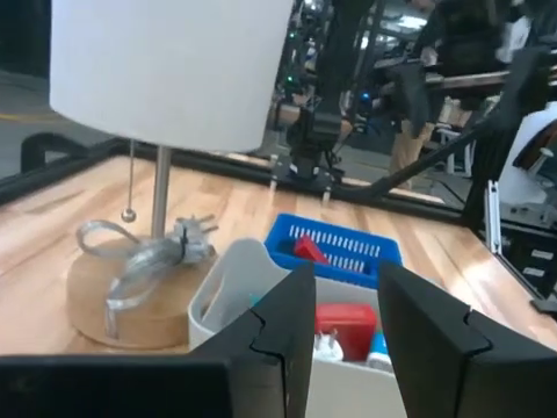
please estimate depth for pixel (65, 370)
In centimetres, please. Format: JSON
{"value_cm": 3.6}
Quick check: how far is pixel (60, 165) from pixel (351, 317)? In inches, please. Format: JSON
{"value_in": 20.7}
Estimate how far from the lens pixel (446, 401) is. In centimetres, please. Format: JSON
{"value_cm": 6.1}
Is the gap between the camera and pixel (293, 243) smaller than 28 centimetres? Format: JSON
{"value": false}
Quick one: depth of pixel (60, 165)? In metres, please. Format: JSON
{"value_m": 0.623}
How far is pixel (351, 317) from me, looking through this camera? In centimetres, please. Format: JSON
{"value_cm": 32.8}
